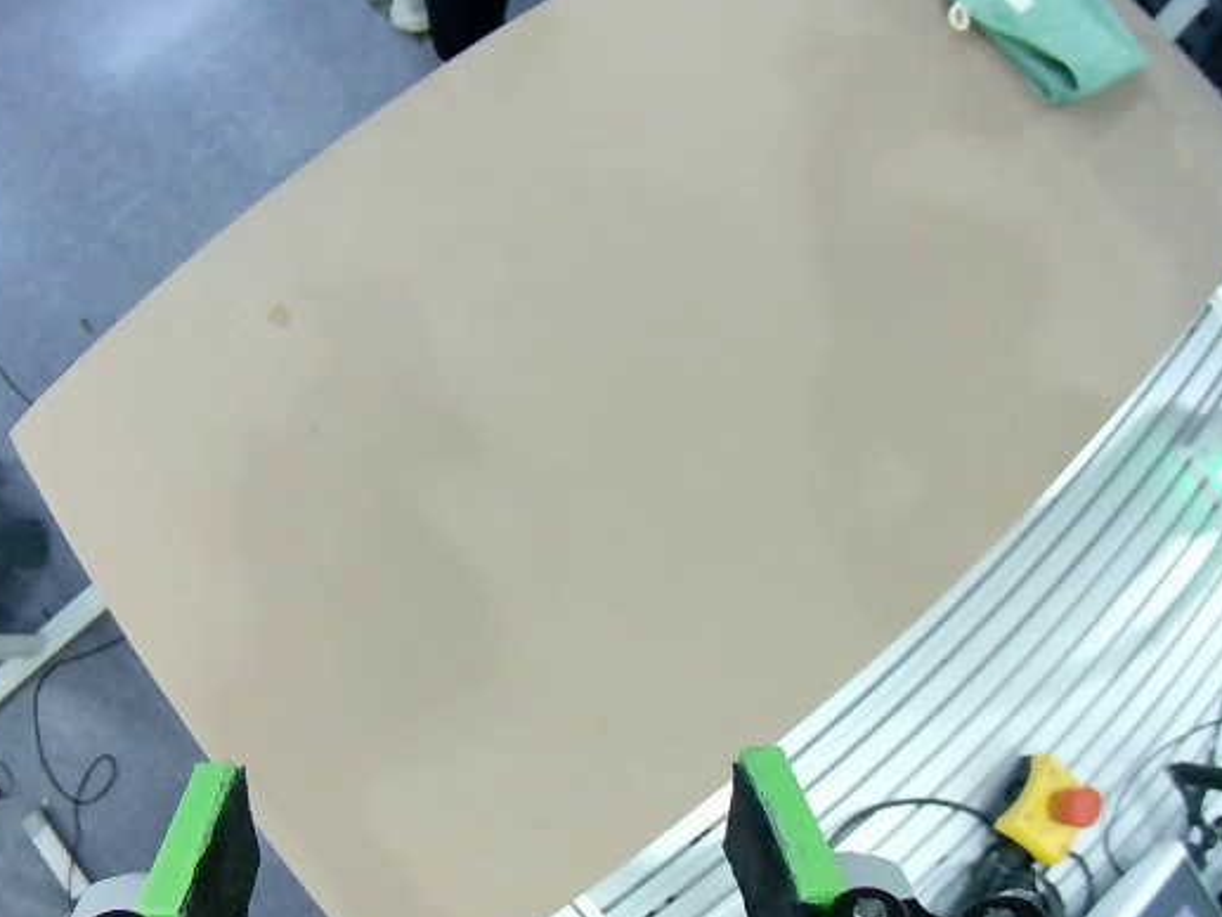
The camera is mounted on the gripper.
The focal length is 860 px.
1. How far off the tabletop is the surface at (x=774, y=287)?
Its height is 0.0 centimeters.
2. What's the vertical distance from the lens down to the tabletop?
The camera is at 61.5 centimeters.
